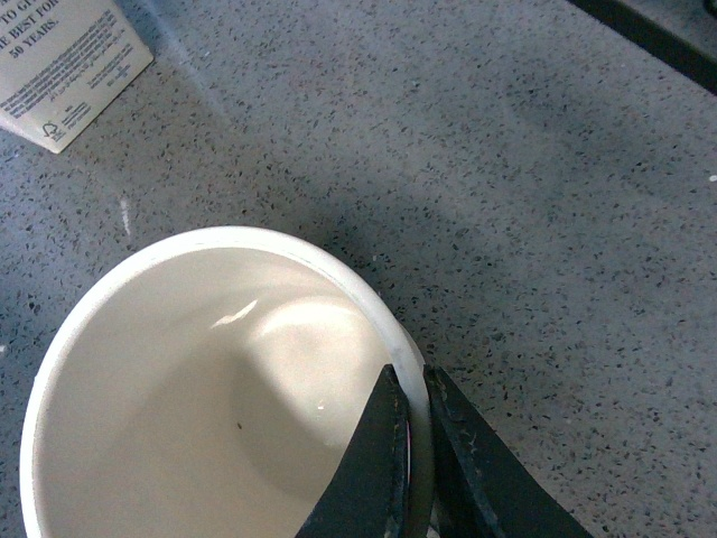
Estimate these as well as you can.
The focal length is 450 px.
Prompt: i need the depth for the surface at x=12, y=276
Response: 0.218 metres

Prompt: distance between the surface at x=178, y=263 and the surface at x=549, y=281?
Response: 0.156 metres

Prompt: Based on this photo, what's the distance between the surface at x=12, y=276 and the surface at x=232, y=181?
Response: 0.118 metres

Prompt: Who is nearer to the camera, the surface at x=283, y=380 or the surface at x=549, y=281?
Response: the surface at x=283, y=380

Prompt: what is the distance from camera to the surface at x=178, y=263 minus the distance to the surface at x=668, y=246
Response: -0.094 metres

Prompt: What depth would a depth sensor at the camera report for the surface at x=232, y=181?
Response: 0.222 metres

